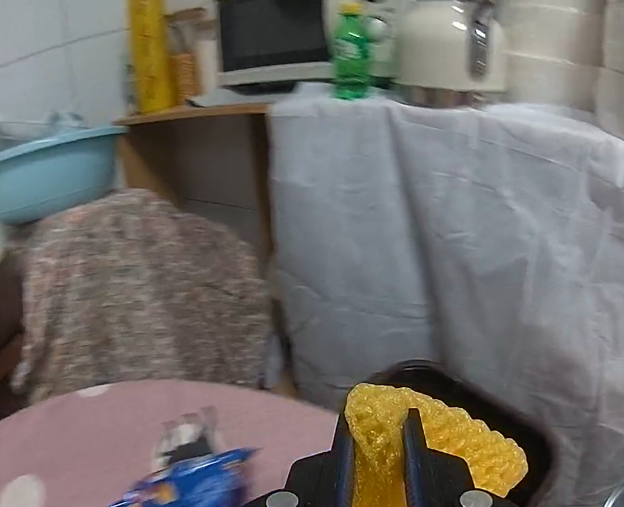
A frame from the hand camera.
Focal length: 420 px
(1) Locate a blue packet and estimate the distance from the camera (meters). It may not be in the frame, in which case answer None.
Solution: (x=184, y=493), 0.252 m
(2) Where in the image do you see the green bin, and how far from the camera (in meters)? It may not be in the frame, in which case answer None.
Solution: None
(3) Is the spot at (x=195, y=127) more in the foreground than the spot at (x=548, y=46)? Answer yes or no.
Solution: no
